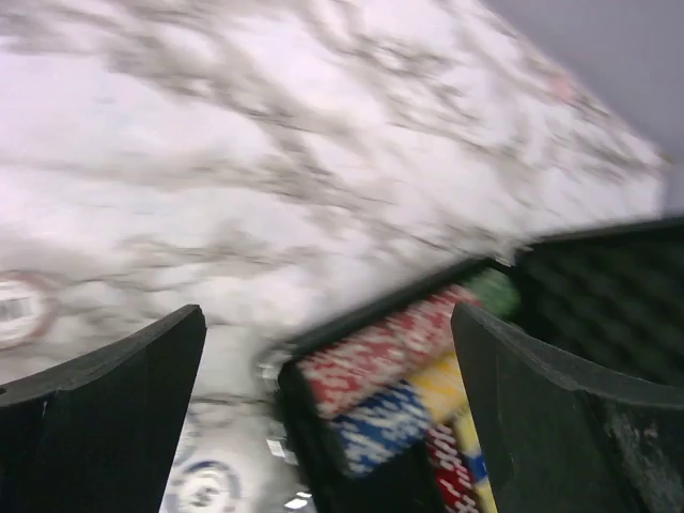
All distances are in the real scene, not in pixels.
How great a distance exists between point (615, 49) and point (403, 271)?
0.997ft

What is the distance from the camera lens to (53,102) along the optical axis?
0.793 ft

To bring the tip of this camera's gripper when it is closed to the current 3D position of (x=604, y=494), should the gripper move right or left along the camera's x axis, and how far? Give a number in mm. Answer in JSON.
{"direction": "right", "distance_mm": 49}

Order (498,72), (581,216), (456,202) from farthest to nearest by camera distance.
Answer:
(581,216), (498,72), (456,202)

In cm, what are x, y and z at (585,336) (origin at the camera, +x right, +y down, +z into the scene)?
(17.7, 5.7, 30.6)

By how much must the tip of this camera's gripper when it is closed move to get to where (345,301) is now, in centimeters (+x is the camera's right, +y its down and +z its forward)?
(0.7, 1.2, 15.9)

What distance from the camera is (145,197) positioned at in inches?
10.17

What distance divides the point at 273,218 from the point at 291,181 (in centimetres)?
3.0

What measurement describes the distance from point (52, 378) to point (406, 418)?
0.734 ft

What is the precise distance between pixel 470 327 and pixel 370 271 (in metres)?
0.190

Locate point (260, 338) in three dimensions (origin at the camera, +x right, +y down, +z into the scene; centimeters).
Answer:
(-5.7, 5.3, 28.1)

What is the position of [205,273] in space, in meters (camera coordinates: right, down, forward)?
(-0.090, 0.009, 0.270)

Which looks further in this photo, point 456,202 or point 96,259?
point 456,202

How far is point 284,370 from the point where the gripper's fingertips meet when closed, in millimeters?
117

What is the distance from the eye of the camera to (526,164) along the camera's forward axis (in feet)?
1.299

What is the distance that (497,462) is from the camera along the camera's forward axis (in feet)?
0.361

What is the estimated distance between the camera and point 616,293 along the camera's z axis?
0.901 ft

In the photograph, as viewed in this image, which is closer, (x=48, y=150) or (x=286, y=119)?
(x=48, y=150)

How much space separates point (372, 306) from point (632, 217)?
35.3 cm

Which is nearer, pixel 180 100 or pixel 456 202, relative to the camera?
pixel 180 100

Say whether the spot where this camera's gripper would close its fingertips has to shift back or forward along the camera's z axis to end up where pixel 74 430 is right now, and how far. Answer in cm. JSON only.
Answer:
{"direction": "back", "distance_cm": 7.0}

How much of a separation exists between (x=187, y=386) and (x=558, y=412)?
0.109m

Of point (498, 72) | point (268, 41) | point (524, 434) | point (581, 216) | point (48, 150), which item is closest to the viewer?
point (524, 434)

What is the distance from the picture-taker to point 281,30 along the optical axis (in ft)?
0.994

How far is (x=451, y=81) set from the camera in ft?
1.199

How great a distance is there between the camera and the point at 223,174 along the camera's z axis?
279 millimetres

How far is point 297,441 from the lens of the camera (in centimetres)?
24.8
